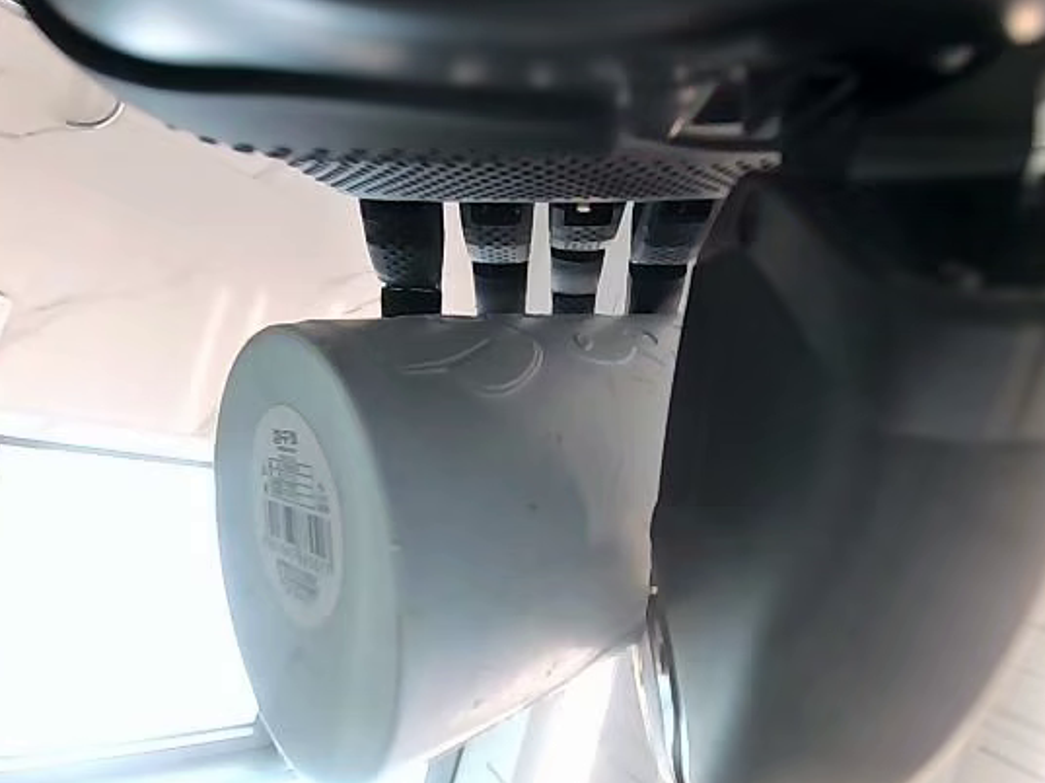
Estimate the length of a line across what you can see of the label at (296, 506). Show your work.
Physical size ≈ 3.1 cm
Opposite edges: (291, 407), (303, 625)
Size in the image = sqrt((303 - 291)^2 + (625 - 407)^2) = 218 px
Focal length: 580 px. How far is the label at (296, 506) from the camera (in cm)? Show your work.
Depth = focal length * physical size / size in the image = 580 * 3.1 / 218 = 8.2 cm
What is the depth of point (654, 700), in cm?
7.3
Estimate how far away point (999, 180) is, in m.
0.046
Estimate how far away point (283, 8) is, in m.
0.048
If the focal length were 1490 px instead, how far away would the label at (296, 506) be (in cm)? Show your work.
Depth = focal length * physical size / size in the image = 1490 * 3.1 / 218 = 21.2 cm
